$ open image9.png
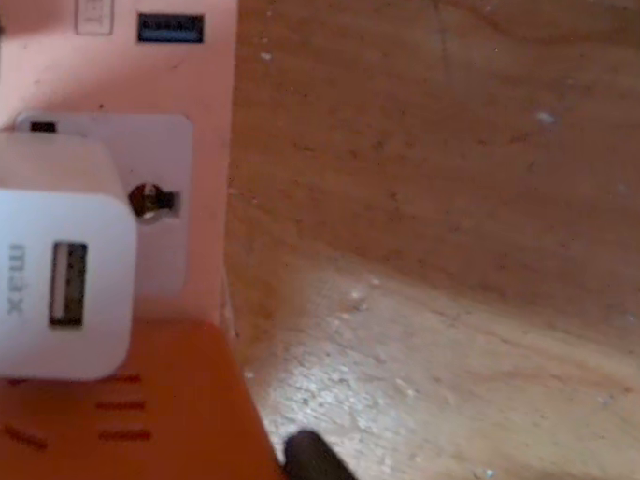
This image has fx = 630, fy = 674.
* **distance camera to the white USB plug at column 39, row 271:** 8.2 cm
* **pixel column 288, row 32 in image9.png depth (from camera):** 14.5 cm
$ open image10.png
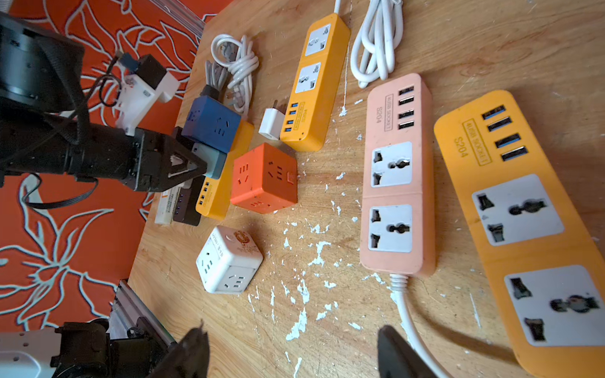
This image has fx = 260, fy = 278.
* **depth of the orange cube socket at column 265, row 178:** 28.8 cm
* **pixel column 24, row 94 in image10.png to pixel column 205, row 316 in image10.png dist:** 32.1 cm
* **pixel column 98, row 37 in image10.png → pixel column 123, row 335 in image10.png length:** 66.8 cm
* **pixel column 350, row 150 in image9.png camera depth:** 15.3 cm
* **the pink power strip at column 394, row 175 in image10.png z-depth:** 21.4 cm
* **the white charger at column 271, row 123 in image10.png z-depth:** 36.2 cm
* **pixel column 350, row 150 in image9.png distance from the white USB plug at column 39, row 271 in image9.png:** 8.6 cm
